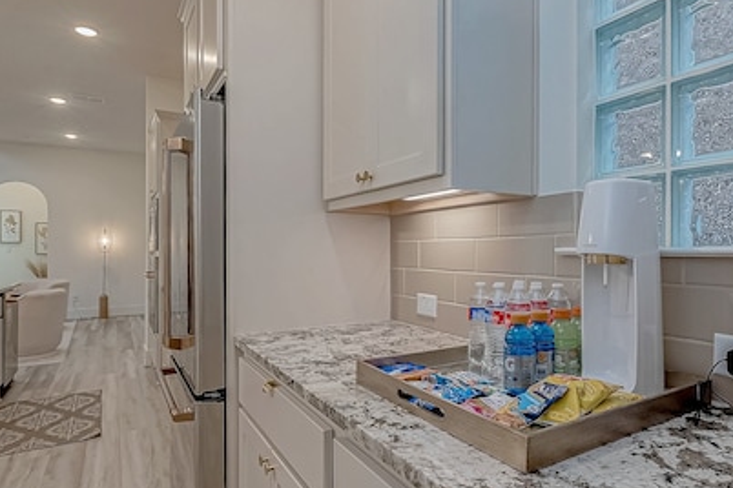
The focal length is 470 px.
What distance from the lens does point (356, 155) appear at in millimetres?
1490

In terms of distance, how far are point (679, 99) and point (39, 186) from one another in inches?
362

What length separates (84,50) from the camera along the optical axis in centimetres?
425

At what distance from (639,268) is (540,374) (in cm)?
30

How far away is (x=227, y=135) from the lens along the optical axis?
64.3 inches

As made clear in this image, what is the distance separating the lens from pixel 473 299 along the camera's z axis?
1332 millimetres

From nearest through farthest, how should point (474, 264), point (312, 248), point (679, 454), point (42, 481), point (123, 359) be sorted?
point (679, 454)
point (474, 264)
point (312, 248)
point (42, 481)
point (123, 359)

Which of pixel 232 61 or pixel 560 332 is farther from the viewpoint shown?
pixel 232 61

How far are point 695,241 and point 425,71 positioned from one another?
74cm

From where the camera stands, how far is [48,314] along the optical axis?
5.21 meters

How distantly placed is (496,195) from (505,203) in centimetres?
8

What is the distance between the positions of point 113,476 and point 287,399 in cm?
202

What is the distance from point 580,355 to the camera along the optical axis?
997 millimetres

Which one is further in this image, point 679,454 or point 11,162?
point 11,162

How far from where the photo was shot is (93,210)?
8.27 meters

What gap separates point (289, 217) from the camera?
1.71m

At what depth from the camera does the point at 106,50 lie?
421 cm

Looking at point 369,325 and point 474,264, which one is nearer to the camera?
point 474,264

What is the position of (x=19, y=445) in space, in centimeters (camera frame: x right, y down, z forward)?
(-207, 122, 301)

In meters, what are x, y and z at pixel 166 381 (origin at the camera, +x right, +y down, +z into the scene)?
(-0.81, 0.57, 2.03)

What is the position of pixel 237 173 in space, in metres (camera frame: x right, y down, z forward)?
(-0.42, -0.24, 1.63)

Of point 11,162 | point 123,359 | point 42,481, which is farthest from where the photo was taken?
point 11,162

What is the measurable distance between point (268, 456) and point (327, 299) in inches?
24.4
